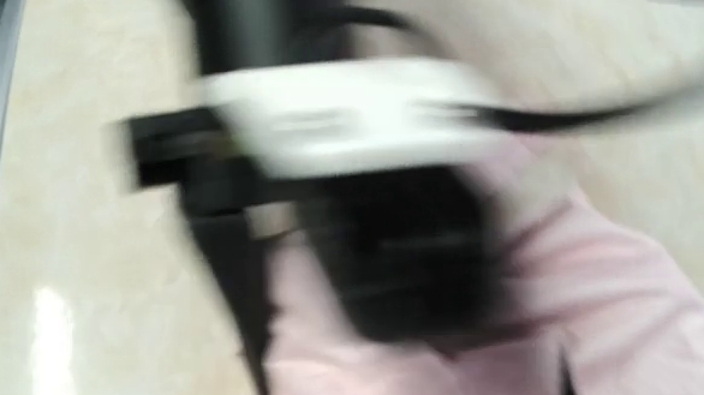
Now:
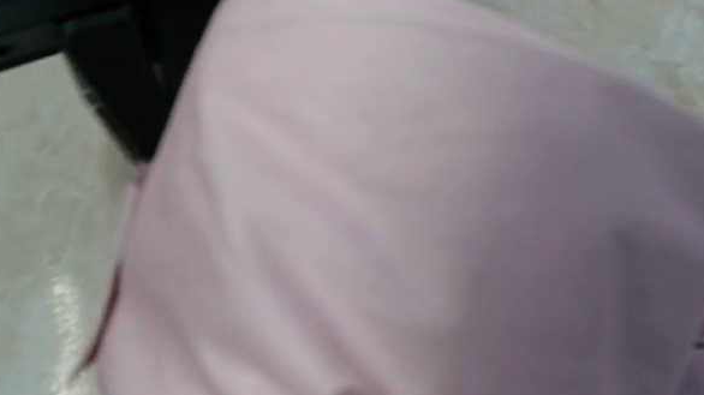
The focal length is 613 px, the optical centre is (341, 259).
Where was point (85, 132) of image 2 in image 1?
hidden
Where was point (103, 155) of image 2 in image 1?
hidden
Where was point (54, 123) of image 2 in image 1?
hidden
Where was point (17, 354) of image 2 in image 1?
[140, 362]
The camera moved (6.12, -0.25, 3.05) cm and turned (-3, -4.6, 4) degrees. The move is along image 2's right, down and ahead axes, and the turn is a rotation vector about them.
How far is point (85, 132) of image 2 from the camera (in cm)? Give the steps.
Match in image 1: hidden, so can't triangulate
Depth by eye ~ 25.3 cm
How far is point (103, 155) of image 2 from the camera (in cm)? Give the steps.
Match in image 1: hidden, so can't triangulate
Depth by eye ~ 24.7 cm
